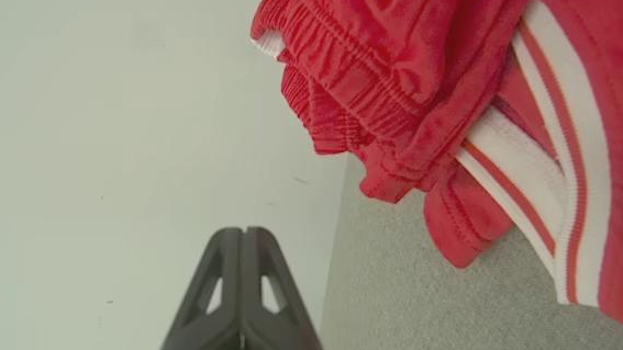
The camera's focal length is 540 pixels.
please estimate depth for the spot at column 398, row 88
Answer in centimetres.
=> I'd say 17 cm.
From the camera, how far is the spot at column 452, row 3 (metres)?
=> Roughly 0.15 m from the viewpoint.
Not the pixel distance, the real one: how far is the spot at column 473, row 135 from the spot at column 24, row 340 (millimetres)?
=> Straight line: 715 mm.
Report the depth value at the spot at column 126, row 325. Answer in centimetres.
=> Depth: 71 cm.
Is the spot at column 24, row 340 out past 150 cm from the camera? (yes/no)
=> No.
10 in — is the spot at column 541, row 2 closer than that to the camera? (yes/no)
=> Yes.
